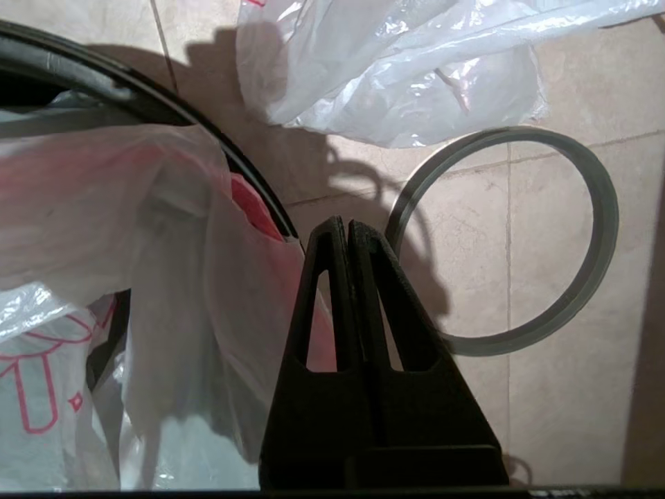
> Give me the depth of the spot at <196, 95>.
37.7 cm
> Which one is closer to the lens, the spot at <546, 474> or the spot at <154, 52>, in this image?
the spot at <154, 52>
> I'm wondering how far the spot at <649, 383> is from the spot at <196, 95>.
65.6 cm
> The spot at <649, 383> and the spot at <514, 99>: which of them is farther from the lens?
the spot at <649, 383>
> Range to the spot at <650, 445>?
65.3 cm
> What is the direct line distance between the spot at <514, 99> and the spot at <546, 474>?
53.8 cm
